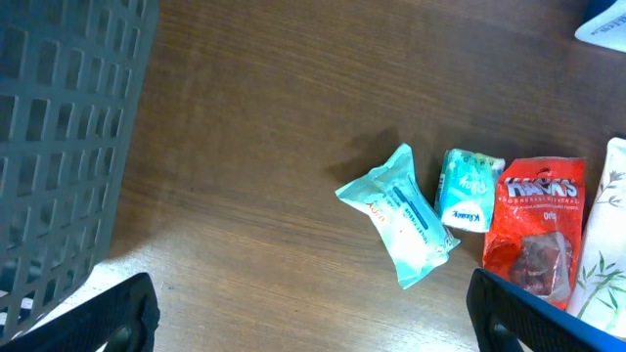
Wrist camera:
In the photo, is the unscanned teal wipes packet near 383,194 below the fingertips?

No.

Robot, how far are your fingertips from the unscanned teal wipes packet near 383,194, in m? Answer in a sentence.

The unscanned teal wipes packet near 383,194 lies roughly 0.220 m from the fingertips.

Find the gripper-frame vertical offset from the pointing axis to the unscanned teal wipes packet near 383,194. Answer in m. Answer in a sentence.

The up/down offset of the unscanned teal wipes packet near 383,194 from the tool axis, in gripper coordinates, is 0.076 m down.

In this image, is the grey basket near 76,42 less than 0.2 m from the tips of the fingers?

No.

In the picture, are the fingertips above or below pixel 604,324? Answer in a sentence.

The fingertips appear above pixel 604,324 in the picture.

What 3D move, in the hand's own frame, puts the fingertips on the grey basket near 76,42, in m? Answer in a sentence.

The hand-frame displacement from the fingertips to the grey basket near 76,42 is 0.164 m left, 0.060 m up and 0.165 m forward.

